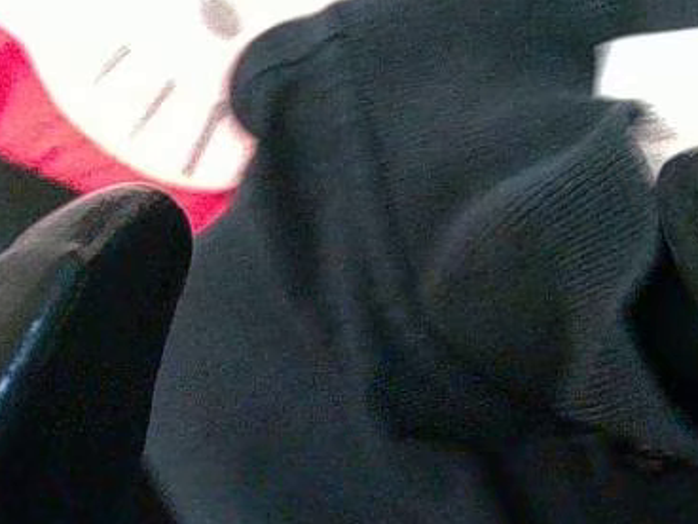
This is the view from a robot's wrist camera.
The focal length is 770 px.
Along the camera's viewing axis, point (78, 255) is 75 mm out.
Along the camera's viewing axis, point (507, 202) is 103 mm out.
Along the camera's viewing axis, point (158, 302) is 91 mm out.
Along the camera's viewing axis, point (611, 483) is 109 mm out.
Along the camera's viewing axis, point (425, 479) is 118 mm out.
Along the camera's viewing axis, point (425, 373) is 115 mm out.
